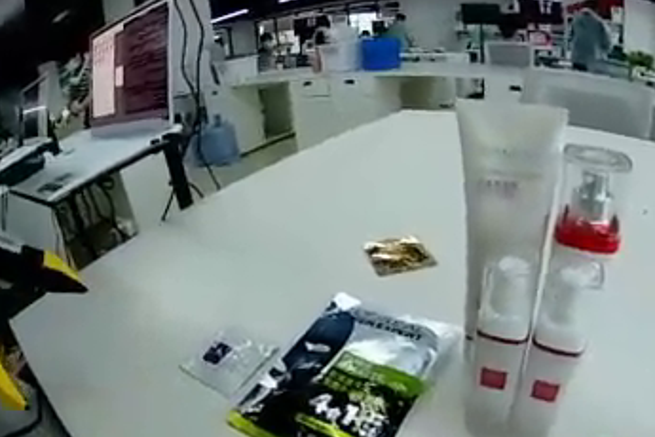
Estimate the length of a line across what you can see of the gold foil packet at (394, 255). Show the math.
Actual size ≈ 6.5 cm
Edges: (370, 260), (428, 250)
Apparent size = √((428 - 370)² + (260 - 250)²) = 59 px
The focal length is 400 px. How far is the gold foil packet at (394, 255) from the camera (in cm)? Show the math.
Distance = focal length × actual size / apparent size = 400 × 6.5 / 59 = 44.1 cm
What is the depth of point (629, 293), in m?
0.33
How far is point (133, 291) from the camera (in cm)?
41.9
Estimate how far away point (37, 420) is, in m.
0.25
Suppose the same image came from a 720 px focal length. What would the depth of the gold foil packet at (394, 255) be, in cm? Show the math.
Distance = focal length × actual size / apparent size = 720 × 6.5 / 59 = 79.3 cm
